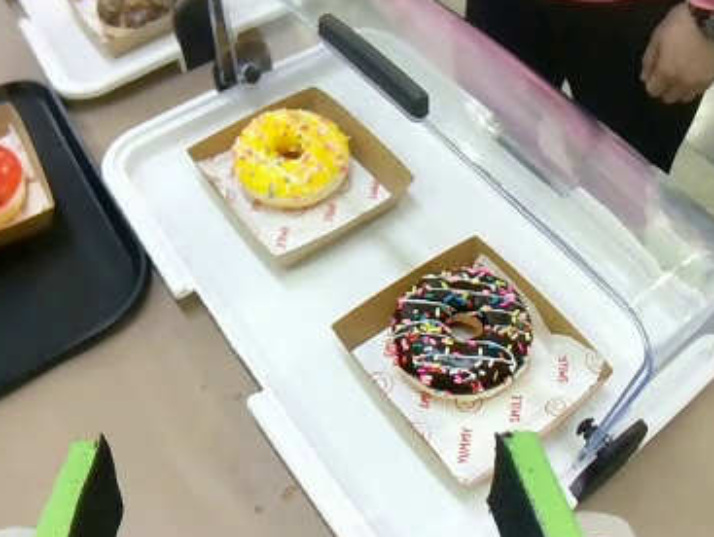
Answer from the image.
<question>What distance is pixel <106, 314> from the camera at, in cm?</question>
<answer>50.4 centimeters from the camera.</answer>
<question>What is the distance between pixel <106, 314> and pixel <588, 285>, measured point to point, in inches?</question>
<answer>It comes to 14.0 inches.</answer>
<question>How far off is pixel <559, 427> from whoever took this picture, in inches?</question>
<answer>17.0 inches.</answer>
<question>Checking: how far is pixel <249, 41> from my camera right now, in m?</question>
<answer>Around 0.597 meters.</answer>
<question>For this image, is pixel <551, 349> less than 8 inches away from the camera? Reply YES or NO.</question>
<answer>NO.</answer>
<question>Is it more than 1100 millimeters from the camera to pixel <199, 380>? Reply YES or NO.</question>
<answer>NO.</answer>
